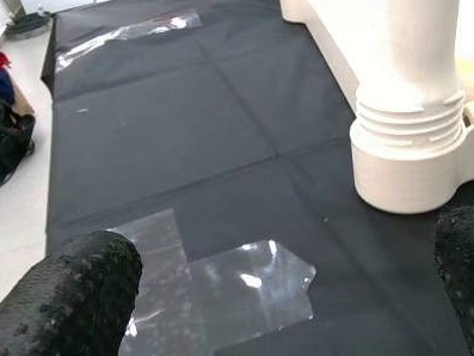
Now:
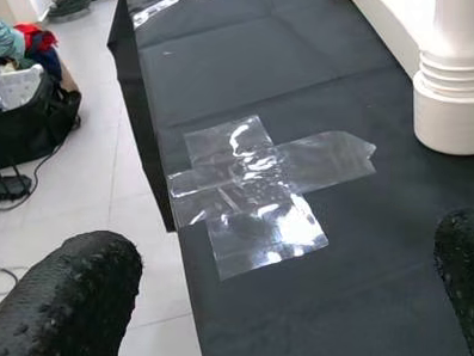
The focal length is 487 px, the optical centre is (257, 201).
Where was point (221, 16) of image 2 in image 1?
[151, 62]
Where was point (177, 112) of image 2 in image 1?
[76, 201]
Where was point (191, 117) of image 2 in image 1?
[92, 210]
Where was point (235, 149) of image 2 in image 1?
hidden
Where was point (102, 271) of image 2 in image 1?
on the gripper
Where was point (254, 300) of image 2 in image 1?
out of view
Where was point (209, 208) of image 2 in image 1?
out of view
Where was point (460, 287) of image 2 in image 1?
on the gripper
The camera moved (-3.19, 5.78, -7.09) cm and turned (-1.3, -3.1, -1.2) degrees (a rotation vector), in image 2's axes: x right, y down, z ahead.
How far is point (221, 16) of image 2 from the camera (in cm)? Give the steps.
Match in image 1: (151, 62)
Lens distortion: small
Corrected for the turn = (151, 62) rotated by (1.3, 3.1, 1.2) degrees = (181, 50)
Parallax in x = 181 − 221 = -40 px
Pixels from centre = 181 − 257 = -76 px
Depth = (focal length × move right − pixels from centre × move ahead) / parallax = (487 × (-3.19) − (-76) × (-7.09)) / (-40) = (-1553.53 − 538.84) / (-40) = -2092.37 / (-40) = 52.3 cm
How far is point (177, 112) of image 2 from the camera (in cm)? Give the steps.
Match in image 1: (76, 201)
Lens distortion: small
Corrected for the turn = (76, 201) rotated by (1.3, 3.1, 1.2) degrees = (106, 187)
Parallax in y = 187 − 112 = 75 px
Pixels from centre = 187 − 201 = -14 px
Depth = (focal length × move down − pixels from centre × move ahead) / parallax = (487 × 5.78 − (-14) × (-7.09)) / 75 = (2814.86 − 99.26) / 75 = 2715.6 / 75 = 36.2 cm
